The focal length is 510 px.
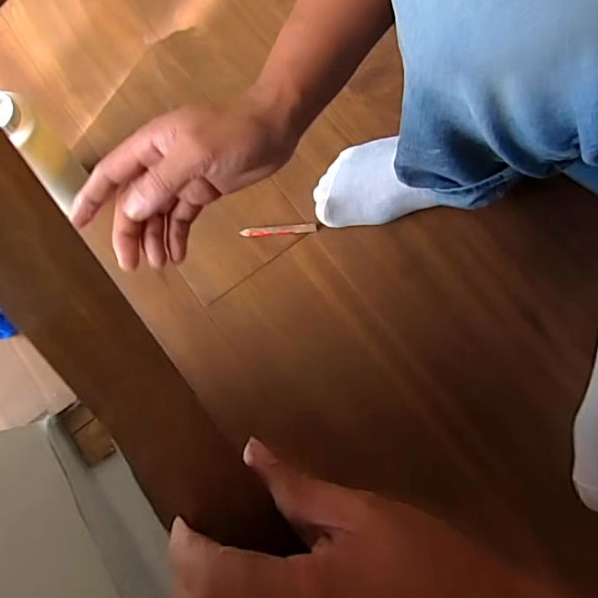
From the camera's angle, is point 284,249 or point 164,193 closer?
point 164,193

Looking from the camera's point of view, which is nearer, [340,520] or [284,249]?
[340,520]

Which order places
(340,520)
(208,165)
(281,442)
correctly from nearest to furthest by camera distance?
(340,520)
(208,165)
(281,442)

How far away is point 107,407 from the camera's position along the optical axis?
205mm

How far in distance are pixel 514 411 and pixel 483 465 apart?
2.67 inches

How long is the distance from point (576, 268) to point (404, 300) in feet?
0.636

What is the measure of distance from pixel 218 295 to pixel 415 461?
0.271 metres

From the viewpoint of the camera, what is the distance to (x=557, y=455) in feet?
1.901

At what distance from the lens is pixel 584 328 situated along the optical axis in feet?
1.966

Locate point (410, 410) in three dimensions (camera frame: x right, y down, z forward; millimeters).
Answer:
(116, 113, 591)

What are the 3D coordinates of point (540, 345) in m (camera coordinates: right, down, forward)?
(0.263, 0.043, 0.602)

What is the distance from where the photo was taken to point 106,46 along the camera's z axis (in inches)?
23.17

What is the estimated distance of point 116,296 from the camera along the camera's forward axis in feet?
0.653

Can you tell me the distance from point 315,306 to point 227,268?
11.0cm

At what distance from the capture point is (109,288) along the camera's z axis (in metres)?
0.197

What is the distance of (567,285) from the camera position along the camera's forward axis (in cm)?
60.2

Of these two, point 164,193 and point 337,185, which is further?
point 337,185

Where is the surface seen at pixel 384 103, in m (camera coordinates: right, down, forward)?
(0.106, -0.251, 0.622)

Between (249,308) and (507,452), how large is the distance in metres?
0.308

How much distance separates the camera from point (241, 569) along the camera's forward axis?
0.219 metres

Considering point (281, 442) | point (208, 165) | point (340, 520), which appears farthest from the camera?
point (281, 442)

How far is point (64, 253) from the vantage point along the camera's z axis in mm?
181

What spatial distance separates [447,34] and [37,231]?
0.179m
